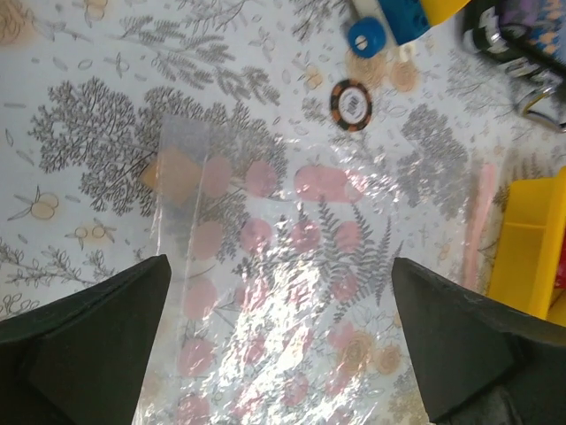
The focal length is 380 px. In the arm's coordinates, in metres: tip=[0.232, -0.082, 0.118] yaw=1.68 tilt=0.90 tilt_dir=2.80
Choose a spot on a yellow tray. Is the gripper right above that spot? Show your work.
Yellow tray: at (544, 198)
Spot straight below the gripper: (198, 231)
Gap right in the image ≈ 0.325 m
Gap up in the image ≈ 0.019 m
Image right, in the arm's axes = (cos(yaw), sin(yaw)) = (cos(1.68), sin(1.68)) = (-0.109, 0.994)
Image up, in the arm's axes = (-sin(yaw), cos(yaw)) = (-0.994, -0.109)
Move = gap right · image right + gap up · image up = 0.325 · (-0.109, 0.994) + 0.019 · (-0.994, -0.109) = (-0.054, 0.321) m
New position = tip + move = (0.232, -0.082) + (-0.054, 0.321) = (0.178, 0.239) m
Length of the move = √((-0.054)² + 0.321²) = 0.326 m
Lined up (within 0.02 m)? 0.326 ≥ 0.02, so no
